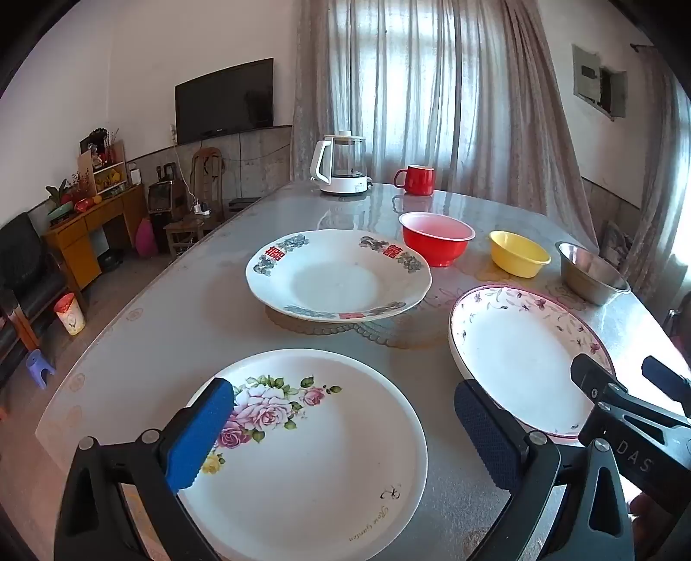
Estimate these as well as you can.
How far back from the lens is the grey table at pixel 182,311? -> About 26.8 centimetres
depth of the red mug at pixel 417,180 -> About 70.3 centimetres
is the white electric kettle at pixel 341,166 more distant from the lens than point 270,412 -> Yes
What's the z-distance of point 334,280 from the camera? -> About 31.7 centimetres
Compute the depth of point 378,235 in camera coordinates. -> About 35.4 centimetres
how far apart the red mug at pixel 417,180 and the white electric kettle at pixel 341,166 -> About 22.9 centimetres
